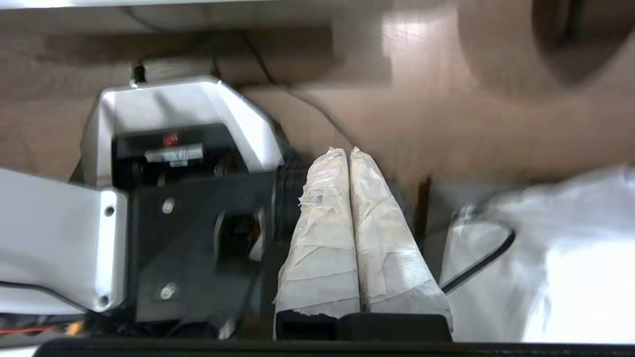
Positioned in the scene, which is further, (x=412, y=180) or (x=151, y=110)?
(x=412, y=180)

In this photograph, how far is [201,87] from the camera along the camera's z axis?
648 millimetres

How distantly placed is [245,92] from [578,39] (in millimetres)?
914

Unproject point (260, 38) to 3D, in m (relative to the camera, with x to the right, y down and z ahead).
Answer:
(-0.156, -0.372, 0.839)

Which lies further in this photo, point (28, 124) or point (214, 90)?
point (28, 124)

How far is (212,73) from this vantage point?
0.87m

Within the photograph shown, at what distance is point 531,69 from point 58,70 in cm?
128.6

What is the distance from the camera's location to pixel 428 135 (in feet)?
3.02

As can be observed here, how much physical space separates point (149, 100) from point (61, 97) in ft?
1.44

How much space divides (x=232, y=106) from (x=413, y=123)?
510mm

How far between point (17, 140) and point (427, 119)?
1.19m

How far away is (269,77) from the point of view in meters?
0.87

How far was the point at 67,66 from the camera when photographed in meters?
0.86

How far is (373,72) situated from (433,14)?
205 mm

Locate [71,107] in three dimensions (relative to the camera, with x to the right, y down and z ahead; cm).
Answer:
(-70.0, -20.6, 89.4)

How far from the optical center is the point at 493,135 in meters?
0.92

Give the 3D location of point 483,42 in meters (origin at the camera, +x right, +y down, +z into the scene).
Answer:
(0.435, -0.365, 0.844)

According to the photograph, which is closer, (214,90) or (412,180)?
(214,90)

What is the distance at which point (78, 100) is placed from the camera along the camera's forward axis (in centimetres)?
88.8

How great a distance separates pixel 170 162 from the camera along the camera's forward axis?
703 millimetres

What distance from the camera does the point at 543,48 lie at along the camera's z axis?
2.789 feet
